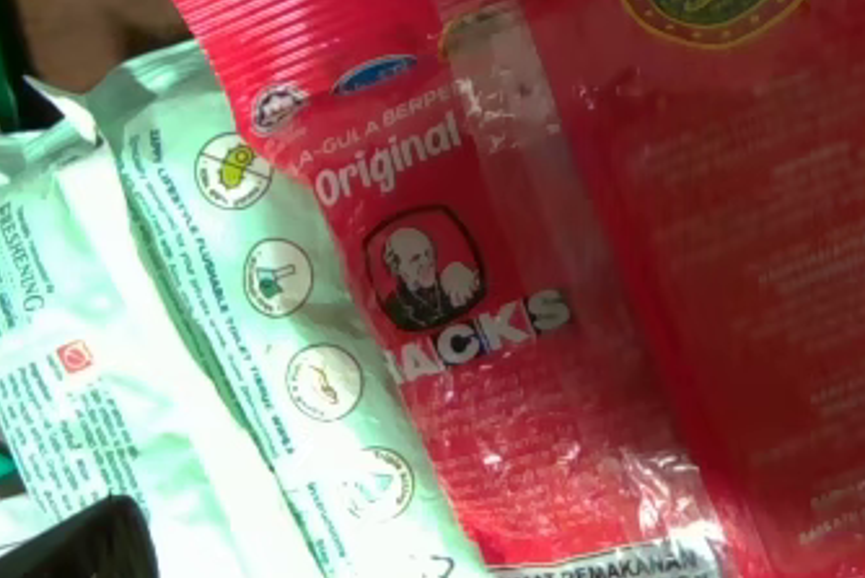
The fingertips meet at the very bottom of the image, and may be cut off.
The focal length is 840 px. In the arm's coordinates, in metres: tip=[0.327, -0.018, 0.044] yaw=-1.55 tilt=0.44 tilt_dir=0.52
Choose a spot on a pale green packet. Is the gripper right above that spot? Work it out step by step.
Pale green packet: at (123, 428)
Spot straight below the gripper: (594, 483)
Error right in the image ≈ -0.084 m
Error up in the image ≈ 0.001 m
Image right, in the arm's axes = (cos(yaw), sin(yaw)) = (cos(-1.55), sin(-1.55)) = (0.021, -1.000)
Image up, in the arm's axes = (-sin(yaw), cos(yaw)) = (1.000, 0.021)
Move = error right × image right + error up × image up = -0.084 × (0.021, -1.000) + 0.001 × (1.000, 0.021) = (-0.001, 0.084) m
Target = tip + move = (0.327, -0.018) + (-0.001, 0.084) = (0.326, 0.066) m
Distance to move = √((-0.001)² + 0.084²) = 0.084 m
Lined up (within 0.02 m)? 0.084 ≥ 0.02, so no
